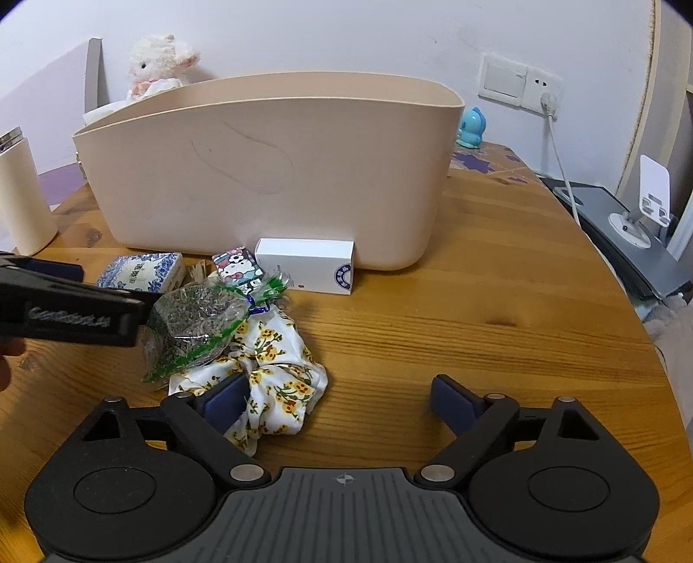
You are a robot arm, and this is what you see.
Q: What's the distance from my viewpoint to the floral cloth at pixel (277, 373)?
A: I'd say 12.7cm.
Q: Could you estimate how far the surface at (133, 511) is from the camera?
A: That's 3.9cm.
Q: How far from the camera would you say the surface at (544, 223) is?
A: It's 29.6cm away.
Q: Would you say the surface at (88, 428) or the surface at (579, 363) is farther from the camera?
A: I think the surface at (579, 363).
